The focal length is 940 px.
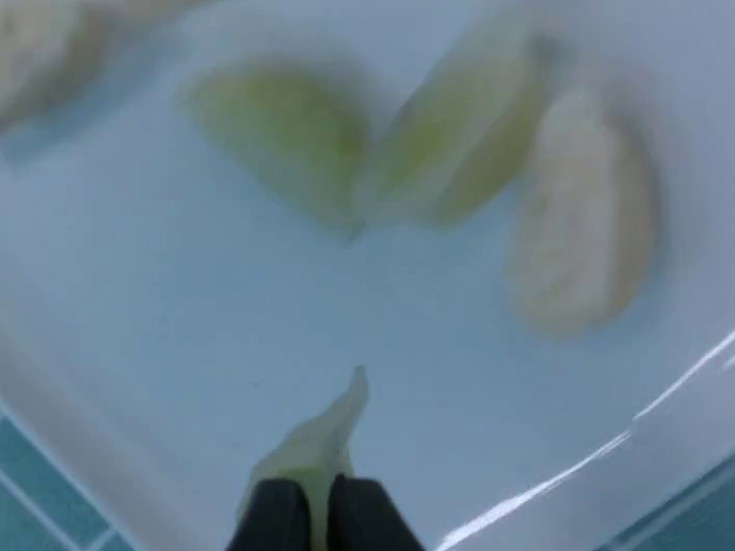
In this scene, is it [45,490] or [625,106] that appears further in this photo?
[45,490]

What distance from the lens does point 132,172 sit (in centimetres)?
26.6

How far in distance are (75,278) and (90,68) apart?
0.06m

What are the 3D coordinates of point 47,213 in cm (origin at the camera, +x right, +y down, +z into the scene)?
(-9.2, -1.8, 26.7)

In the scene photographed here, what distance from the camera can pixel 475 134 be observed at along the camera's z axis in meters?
0.25

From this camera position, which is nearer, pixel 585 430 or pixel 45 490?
pixel 585 430

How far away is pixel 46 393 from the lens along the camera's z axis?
10.63 inches

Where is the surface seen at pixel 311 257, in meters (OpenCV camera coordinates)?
(-0.016, -0.005, 0.263)

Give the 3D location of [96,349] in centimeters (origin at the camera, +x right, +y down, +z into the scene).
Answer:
(-8.0, 2.2, 27.2)

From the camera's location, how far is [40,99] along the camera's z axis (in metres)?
0.25

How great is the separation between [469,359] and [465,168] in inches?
2.02

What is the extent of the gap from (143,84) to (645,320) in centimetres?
14.9

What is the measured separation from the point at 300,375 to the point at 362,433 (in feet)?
0.08

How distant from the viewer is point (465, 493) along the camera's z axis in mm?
258

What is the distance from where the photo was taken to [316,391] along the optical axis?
0.26 metres

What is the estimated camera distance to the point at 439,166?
248 millimetres

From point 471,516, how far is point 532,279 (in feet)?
0.22

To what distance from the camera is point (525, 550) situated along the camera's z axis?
24.9 cm

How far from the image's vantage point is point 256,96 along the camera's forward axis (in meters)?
0.26
